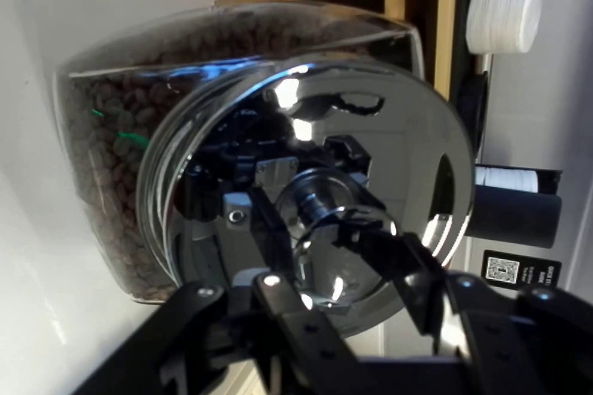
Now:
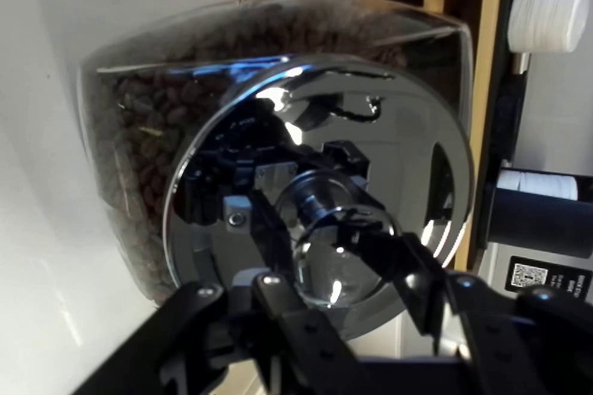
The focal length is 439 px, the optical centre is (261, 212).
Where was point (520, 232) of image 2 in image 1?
[487, 225]
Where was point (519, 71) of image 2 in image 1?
[481, 71]
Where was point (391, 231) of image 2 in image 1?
moved
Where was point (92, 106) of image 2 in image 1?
[67, 109]
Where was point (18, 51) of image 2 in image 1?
out of view
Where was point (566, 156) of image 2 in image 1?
[531, 152]
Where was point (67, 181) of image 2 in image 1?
[46, 182]
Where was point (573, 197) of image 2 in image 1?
[534, 189]
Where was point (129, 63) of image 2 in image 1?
[100, 67]
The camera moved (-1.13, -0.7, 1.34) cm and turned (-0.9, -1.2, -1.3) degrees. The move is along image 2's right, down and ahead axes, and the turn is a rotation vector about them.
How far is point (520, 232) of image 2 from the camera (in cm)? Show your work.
In image 1: (487, 225)
Lens distortion: small
With the camera's turn undone = (487, 225) rotated by (0.9, 1.2, 1.3) degrees = (498, 223)
Disparity in x = 498 - 520 = -22 px
Pixels from centre = 498 - 261 = 237 px
Depth = (focal length * move right - pixels from centre * move ahead) / disparity = (439 * (-1.13) - 237 * 1.34) / (-22) = (-496.07 - 317.58) / (-22) = -813.65 / (-22) = 37.0 cm
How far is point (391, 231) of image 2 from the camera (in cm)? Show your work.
In image 1: it moved, so can't triangulate
Estimated depth ≈ 16.9 cm
